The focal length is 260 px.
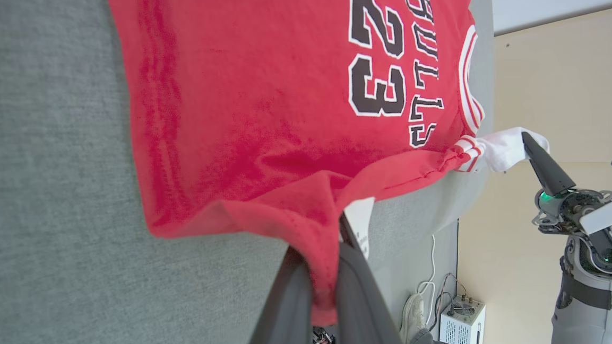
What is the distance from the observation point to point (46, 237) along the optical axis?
0.09m

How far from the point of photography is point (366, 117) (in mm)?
179

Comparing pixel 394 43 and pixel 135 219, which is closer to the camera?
pixel 135 219

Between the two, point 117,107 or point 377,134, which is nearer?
point 117,107

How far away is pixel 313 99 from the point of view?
14.6 cm

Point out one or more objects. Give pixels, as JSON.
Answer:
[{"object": "white care label", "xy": [360, 219]}, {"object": "red jersey", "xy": [242, 91]}]

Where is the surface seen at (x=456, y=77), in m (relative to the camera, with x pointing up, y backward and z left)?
(0.112, -0.297, -0.177)

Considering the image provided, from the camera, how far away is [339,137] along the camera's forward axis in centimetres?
16.3

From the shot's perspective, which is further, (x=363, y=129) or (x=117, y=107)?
(x=363, y=129)

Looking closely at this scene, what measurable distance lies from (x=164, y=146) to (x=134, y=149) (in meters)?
0.01

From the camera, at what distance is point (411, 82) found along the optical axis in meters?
0.22

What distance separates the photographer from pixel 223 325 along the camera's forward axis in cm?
14.9

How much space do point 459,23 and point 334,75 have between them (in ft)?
0.82

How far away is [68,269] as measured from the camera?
0.320 ft

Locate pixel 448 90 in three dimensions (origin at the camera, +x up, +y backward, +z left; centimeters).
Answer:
(8.9, -27.8, -15.6)

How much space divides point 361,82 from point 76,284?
17.8cm

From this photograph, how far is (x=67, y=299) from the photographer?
9.8 cm

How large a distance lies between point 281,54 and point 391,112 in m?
0.11
